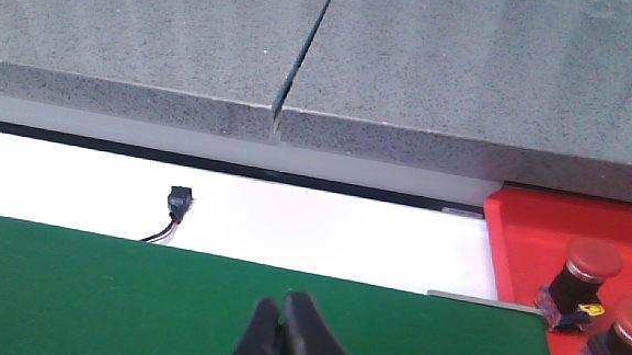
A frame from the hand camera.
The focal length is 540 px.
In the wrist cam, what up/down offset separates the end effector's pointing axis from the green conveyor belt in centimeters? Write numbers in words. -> thirteen centimetres down
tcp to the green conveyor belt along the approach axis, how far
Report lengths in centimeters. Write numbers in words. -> eighteen centimetres
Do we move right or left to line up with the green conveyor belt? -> left
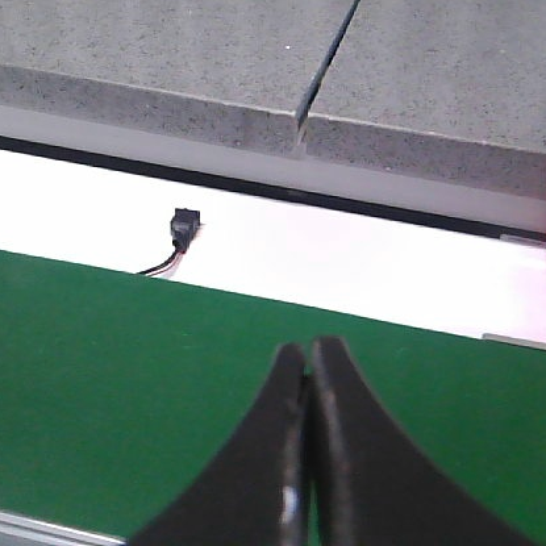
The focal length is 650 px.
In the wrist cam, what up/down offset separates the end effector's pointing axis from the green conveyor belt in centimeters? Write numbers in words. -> thirteen centimetres down
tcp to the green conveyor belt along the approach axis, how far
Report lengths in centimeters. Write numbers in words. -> eighteen centimetres
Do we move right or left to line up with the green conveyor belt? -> left
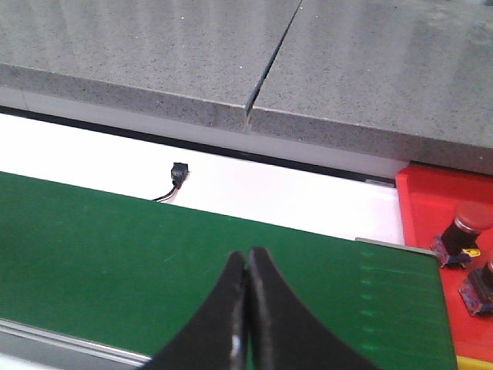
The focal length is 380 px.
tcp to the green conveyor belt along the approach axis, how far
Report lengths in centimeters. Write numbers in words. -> eighteen centimetres
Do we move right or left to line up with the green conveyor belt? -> left
